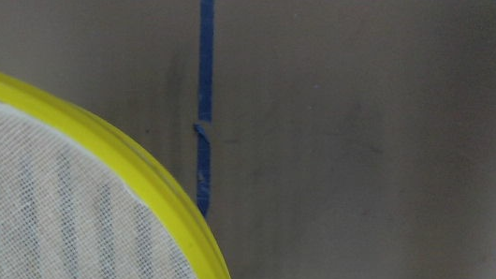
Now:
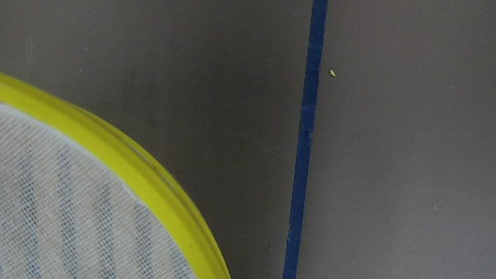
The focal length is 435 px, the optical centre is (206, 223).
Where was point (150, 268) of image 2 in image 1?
moved
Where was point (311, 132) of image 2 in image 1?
out of view
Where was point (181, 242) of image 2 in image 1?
moved
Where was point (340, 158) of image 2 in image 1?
out of view
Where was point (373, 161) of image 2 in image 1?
out of view
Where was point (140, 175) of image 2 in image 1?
moved
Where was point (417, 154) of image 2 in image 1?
out of view
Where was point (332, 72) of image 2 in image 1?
out of view
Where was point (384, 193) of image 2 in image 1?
out of view
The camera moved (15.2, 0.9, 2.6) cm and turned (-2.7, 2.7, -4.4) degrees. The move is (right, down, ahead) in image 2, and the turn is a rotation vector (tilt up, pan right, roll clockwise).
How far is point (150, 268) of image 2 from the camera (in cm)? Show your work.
Same point in image 1: it moved, so can't triangulate
Depth by eye ≈ 15.6 cm
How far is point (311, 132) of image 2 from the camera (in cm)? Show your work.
Same point in image 1: out of view, so can't triangulate
Depth by eye ≈ 30.6 cm
